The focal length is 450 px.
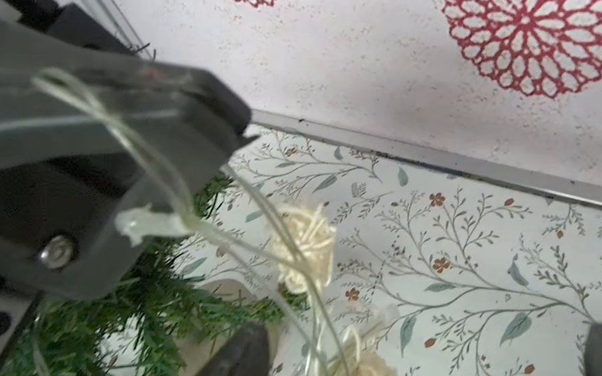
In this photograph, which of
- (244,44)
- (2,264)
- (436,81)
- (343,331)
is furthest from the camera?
(244,44)

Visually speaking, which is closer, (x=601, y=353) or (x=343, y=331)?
(x=601, y=353)

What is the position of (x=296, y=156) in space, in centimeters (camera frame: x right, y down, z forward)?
(-0.1, -4.3, 64.6)

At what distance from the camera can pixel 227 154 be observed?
0.402 feet

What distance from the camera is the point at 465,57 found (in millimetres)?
435

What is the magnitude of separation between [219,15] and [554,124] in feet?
1.607

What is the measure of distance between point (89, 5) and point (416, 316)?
74.4cm

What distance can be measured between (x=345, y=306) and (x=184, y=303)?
0.530 feet

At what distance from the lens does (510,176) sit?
46.4 cm

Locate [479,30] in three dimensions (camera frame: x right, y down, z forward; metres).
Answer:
(0.172, -0.142, 0.398)

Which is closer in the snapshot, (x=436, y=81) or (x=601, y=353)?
(x=601, y=353)

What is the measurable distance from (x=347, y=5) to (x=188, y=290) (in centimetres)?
31.1

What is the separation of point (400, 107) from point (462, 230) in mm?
182

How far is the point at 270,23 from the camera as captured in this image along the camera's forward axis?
0.612 m

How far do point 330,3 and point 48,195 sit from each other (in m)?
0.434

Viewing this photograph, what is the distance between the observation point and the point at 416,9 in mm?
432

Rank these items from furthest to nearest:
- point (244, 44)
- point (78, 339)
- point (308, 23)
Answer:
point (244, 44) → point (308, 23) → point (78, 339)

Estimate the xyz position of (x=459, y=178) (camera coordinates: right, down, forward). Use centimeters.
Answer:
(18.0, -0.8, 49.5)

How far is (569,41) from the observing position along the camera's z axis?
0.340 meters

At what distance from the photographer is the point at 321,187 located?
584 millimetres

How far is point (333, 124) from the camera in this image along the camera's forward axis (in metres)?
0.689

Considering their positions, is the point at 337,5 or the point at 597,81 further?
the point at 337,5

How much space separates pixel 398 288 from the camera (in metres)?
0.448
